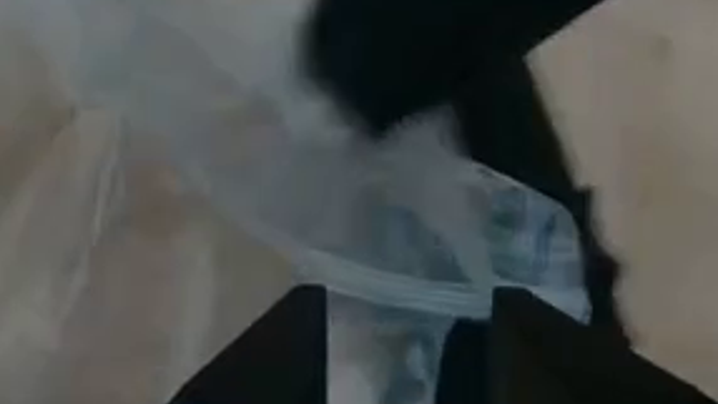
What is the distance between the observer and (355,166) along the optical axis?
18.6 centimetres

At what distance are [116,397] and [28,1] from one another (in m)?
0.079

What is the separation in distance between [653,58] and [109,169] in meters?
0.177

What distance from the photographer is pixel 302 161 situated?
0.597 ft

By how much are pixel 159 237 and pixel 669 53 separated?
7.08 inches

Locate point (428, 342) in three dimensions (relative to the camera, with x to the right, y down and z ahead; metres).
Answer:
(0.015, 0.032, 0.185)

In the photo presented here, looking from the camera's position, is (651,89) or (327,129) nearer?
(327,129)

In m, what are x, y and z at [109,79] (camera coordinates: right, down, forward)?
(-0.051, -0.025, 0.164)

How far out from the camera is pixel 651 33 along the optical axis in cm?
26.0

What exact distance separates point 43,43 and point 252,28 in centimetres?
4.7

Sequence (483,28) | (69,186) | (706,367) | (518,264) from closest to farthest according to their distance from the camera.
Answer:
(483,28) < (69,186) < (518,264) < (706,367)

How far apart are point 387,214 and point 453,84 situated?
10.3cm

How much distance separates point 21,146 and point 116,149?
18 mm

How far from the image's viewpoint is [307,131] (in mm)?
184

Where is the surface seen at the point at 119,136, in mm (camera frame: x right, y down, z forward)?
(-48, -13, 162)

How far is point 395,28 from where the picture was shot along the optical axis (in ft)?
0.267

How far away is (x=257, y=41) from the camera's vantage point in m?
0.184

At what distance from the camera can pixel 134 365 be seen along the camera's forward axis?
0.507 ft

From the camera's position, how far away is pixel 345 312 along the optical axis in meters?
0.181

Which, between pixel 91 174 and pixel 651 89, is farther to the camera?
pixel 651 89

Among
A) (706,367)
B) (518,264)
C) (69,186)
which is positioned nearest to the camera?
(69,186)

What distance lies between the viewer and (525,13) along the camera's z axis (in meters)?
0.077

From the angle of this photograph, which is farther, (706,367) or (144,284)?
(706,367)
